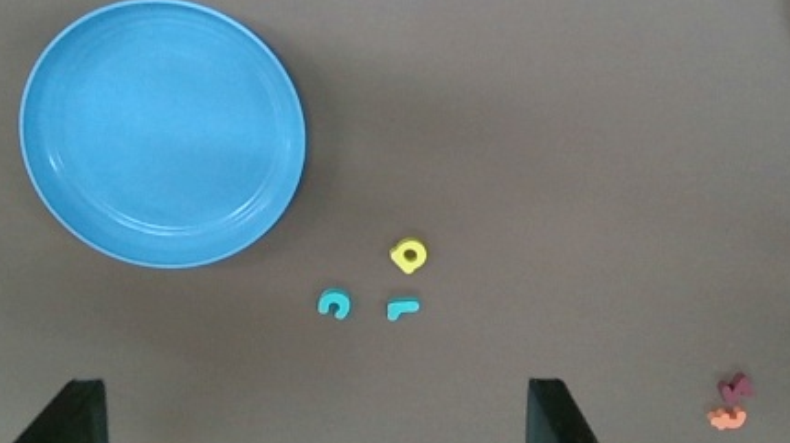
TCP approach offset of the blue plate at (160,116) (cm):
35.6
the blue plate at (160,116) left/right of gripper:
left
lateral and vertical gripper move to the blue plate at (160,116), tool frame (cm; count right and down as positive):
[-13.7, -3.8]
